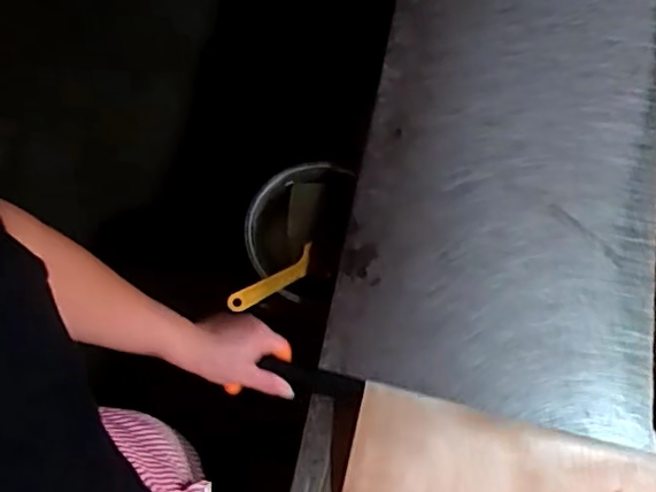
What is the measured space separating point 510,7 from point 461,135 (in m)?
0.210

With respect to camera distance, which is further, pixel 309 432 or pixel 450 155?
pixel 450 155

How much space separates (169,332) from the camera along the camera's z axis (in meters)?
0.576

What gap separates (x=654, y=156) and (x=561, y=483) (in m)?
0.379

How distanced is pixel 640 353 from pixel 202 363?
1.433 feet

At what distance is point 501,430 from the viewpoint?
635 millimetres

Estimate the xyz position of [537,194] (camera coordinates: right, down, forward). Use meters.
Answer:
(0.230, -0.056, 0.752)

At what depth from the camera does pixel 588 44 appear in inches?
32.94

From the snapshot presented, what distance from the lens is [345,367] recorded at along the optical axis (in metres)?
0.696

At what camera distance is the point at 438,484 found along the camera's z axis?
62.5 cm

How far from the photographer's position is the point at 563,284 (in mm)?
714

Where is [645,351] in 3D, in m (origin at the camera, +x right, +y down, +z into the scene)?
(0.319, 0.106, 0.694)

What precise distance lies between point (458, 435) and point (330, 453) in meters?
0.123

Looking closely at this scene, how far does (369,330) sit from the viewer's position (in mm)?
708

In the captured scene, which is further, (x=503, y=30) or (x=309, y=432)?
(x=503, y=30)

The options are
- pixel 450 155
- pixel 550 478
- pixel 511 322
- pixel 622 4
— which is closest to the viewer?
pixel 550 478

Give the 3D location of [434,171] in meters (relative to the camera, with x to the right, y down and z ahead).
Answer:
(0.122, -0.085, 0.777)

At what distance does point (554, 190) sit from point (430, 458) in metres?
0.326

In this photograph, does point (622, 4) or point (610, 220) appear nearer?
point (610, 220)

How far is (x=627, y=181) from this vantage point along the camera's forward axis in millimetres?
750

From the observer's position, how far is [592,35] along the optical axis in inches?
33.16

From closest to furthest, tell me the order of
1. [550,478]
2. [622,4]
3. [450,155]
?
1. [550,478]
2. [450,155]
3. [622,4]

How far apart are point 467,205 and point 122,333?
40.0 cm
